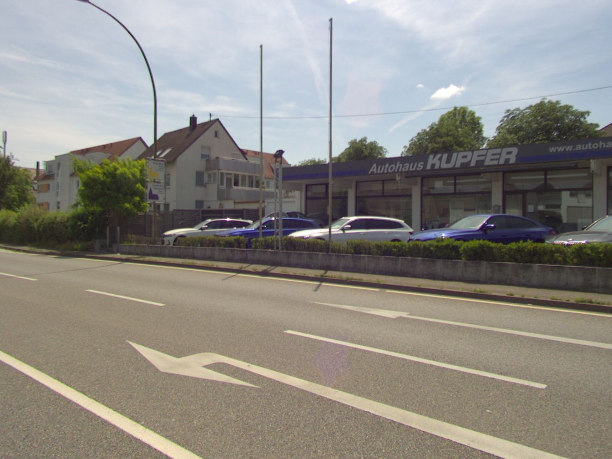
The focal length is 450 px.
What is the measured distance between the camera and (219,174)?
1718 inches

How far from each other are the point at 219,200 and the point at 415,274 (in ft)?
114

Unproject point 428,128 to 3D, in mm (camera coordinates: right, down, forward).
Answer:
(12891, -10337, 47897)

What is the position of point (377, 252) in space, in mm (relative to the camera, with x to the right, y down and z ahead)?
(1824, 568, 11647)

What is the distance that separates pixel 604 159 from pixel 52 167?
240ft

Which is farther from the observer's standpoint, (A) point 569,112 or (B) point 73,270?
(A) point 569,112

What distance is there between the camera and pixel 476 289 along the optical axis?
8816 millimetres

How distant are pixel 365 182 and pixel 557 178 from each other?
945 centimetres

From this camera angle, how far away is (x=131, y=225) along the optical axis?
2314 cm

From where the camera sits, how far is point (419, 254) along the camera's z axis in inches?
433

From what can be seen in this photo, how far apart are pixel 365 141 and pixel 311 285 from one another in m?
45.9

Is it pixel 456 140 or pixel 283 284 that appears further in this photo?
pixel 456 140

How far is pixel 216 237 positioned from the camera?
1801 centimetres

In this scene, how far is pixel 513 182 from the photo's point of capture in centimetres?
2124

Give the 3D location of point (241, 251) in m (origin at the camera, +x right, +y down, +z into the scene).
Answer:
(-2.08, 0.69, 14.69)

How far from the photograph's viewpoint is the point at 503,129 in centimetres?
4182

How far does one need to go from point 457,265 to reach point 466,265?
0.69 ft

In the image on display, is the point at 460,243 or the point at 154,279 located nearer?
the point at 460,243

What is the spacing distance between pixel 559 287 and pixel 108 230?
764 inches

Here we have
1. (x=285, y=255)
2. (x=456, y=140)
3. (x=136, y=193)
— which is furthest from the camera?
(x=456, y=140)

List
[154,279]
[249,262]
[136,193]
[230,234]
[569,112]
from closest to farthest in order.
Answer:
[154,279] < [249,262] < [230,234] < [136,193] < [569,112]

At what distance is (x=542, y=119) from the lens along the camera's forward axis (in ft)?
130

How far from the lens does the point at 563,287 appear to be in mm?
8783
